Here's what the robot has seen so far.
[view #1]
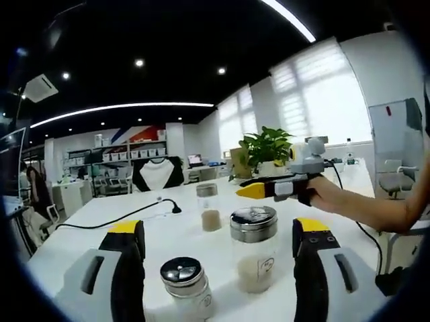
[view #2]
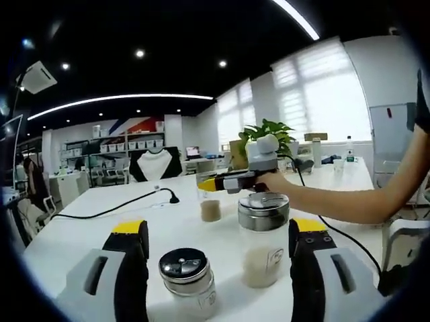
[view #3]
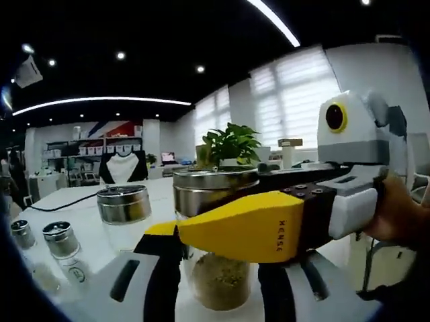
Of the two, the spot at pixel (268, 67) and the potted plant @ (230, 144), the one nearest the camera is the potted plant @ (230, 144).
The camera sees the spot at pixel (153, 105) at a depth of 4424 mm.
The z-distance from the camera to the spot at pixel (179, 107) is 4906 mm.
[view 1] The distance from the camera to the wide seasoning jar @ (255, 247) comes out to 123 mm.
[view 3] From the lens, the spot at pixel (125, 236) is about 85 mm away.
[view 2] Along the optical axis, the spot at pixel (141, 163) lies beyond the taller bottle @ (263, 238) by 968 mm.
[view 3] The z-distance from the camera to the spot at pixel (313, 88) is 1686 mm.
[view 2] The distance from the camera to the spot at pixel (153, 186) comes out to 782 mm.
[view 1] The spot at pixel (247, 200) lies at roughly 569 mm from the camera.
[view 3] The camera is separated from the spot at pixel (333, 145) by 97 mm.
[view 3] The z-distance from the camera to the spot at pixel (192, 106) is 4446 mm.
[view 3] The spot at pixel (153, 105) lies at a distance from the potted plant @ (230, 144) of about 4709 mm.
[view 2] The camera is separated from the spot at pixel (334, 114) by 1572 mm.
